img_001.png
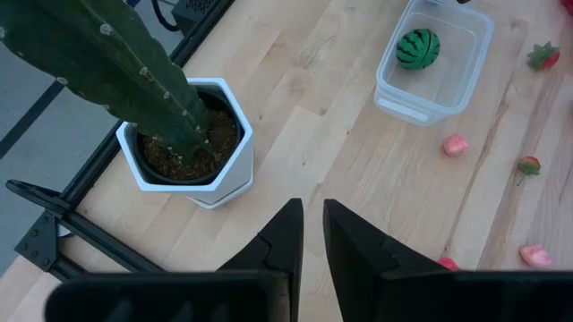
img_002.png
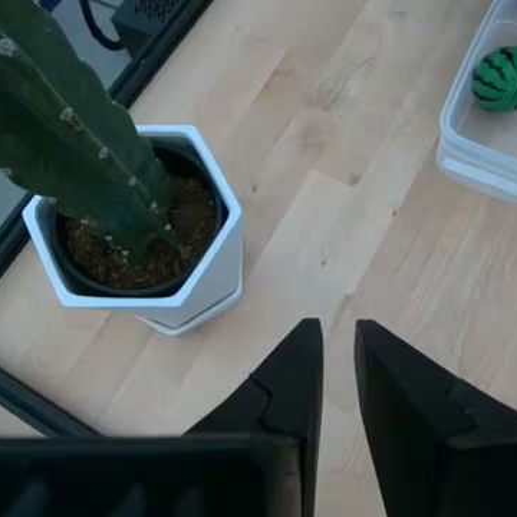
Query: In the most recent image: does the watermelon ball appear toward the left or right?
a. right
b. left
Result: a. right
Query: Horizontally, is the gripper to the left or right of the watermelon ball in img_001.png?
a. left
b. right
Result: a. left
